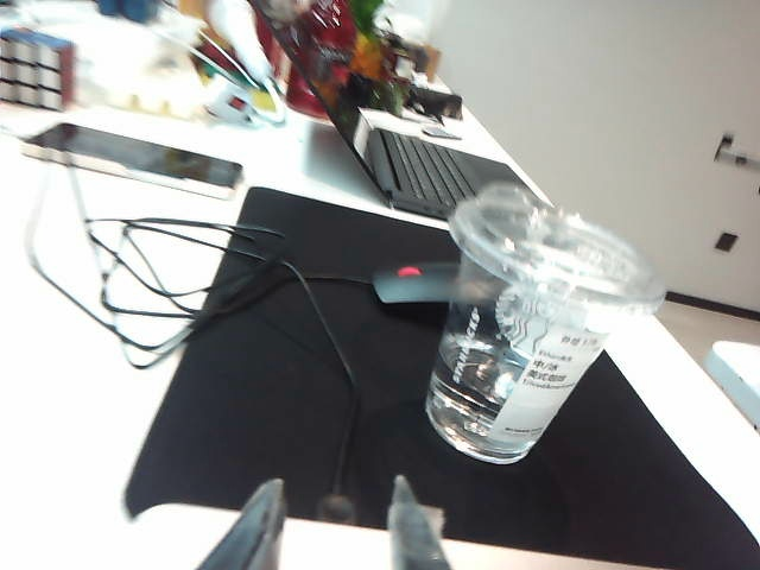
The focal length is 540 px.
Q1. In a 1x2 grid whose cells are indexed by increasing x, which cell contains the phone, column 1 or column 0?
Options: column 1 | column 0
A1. column 0

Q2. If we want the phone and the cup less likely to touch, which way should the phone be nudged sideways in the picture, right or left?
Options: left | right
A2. left

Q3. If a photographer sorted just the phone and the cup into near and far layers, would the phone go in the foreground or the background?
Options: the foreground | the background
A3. the background

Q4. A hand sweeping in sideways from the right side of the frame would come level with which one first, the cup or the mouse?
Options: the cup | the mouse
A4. the cup

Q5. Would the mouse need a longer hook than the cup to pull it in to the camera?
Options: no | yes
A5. yes

